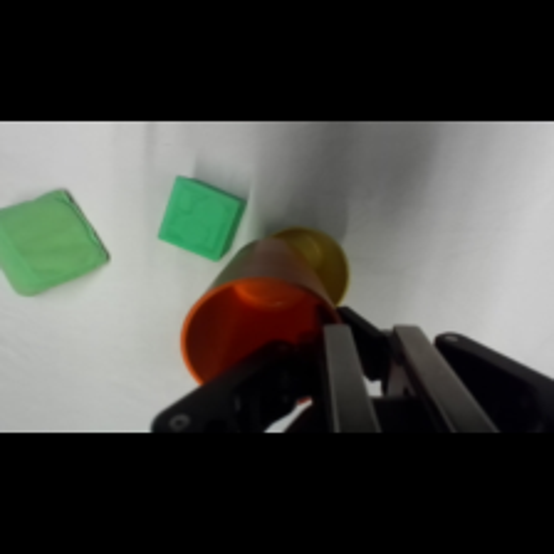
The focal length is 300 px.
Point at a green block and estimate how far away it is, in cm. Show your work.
Location: (201, 218)
Edge pixels: (169, 207), (233, 231)
Apparent size = √((233 − 169)² + (231 − 207)²) = 68 px
Real size ≈ 5.7 cm
Depth = focal length × real size ÷ apparent size = 300 × 5.7 ÷ 68 = 25.1 cm
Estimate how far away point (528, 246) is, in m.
0.30
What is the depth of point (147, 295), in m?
0.32
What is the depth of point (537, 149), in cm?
27.7
